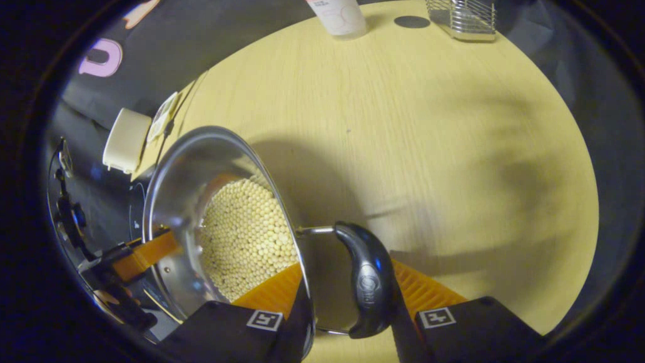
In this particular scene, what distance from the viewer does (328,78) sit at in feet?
0.71

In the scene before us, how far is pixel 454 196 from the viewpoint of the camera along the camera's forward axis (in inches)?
5.37

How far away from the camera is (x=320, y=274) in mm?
166

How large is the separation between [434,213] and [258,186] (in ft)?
0.58

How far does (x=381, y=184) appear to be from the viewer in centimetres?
16.4

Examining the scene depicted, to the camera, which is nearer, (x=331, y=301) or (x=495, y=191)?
(x=495, y=191)

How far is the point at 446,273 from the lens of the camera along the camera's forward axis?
12.5 centimetres

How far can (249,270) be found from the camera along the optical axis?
19.3 cm

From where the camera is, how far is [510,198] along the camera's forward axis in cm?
11.3

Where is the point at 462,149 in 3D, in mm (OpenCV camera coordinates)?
(119, -32, 140)

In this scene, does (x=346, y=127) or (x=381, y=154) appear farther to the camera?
(x=346, y=127)

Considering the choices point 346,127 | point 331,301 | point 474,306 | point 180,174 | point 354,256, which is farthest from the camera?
point 180,174

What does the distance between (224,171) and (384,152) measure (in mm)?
177

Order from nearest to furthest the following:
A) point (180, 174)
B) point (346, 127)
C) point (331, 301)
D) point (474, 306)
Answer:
1. point (474, 306)
2. point (331, 301)
3. point (346, 127)
4. point (180, 174)

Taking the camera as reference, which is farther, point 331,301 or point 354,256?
point 331,301

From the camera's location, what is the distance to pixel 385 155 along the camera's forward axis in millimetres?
168

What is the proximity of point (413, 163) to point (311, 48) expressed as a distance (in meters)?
0.25

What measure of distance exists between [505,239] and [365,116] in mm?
184

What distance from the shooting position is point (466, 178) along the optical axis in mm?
134

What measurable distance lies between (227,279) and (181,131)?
37.2 centimetres

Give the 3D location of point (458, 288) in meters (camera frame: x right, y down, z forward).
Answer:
(0.109, 0.103, 0.115)

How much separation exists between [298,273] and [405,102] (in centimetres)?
19.0

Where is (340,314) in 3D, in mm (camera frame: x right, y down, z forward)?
(12, 139, 148)
